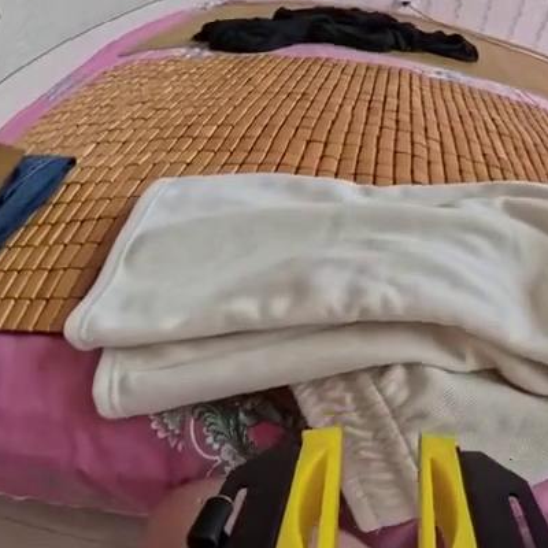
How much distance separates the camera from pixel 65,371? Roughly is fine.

31cm.

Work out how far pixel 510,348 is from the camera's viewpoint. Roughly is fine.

23cm.

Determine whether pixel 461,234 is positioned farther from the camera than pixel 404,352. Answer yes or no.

Yes.

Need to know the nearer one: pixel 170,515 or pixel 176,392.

Pixel 170,515.

